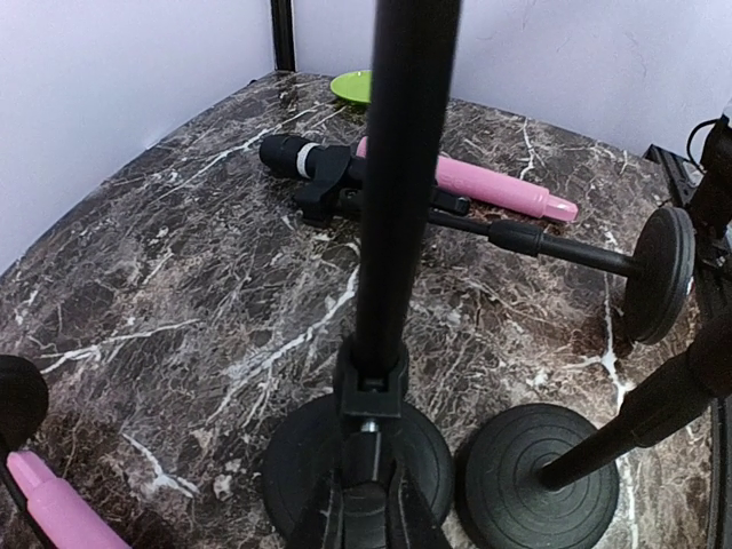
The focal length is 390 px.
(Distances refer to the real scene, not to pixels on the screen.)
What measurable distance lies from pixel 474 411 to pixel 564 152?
0.404 m

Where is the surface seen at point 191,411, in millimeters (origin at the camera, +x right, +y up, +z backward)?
(-112, -91, -239)

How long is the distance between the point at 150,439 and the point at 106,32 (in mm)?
487

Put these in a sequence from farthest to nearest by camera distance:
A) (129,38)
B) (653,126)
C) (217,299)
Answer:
(653,126) > (129,38) > (217,299)

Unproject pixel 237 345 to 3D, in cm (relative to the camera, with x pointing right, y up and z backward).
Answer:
(-8.7, -5.1, -27.5)

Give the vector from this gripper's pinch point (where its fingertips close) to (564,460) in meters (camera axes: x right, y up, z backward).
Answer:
(0.105, -0.041, -0.075)

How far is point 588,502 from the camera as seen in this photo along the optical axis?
17.6 centimetres

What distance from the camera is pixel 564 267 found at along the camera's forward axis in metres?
0.327

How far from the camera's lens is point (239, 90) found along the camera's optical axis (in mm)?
609

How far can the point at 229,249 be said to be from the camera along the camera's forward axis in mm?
343

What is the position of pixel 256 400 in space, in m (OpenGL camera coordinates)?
(-0.066, -0.083, -0.247)

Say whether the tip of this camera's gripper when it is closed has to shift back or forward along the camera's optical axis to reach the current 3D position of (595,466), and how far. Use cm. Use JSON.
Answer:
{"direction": "forward", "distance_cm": 5.0}

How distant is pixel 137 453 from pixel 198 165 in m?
0.346

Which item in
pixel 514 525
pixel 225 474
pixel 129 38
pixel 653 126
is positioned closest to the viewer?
pixel 514 525

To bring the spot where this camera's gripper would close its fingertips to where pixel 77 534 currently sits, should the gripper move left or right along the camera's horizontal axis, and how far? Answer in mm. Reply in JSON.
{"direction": "left", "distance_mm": 144}

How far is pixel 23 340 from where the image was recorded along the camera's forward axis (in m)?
0.269

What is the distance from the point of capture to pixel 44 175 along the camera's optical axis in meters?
0.369

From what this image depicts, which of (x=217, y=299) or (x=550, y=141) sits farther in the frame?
(x=550, y=141)

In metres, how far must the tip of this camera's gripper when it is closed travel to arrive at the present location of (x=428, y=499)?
0.124

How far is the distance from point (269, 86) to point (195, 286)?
0.455 metres

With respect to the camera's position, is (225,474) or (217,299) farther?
(217,299)

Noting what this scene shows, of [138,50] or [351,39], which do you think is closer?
[138,50]

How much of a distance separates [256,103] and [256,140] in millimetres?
133

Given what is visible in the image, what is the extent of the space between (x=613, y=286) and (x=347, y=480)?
1.084 feet

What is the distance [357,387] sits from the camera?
95 mm

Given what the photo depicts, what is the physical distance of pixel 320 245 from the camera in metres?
0.345

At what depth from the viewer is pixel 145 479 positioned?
204 mm
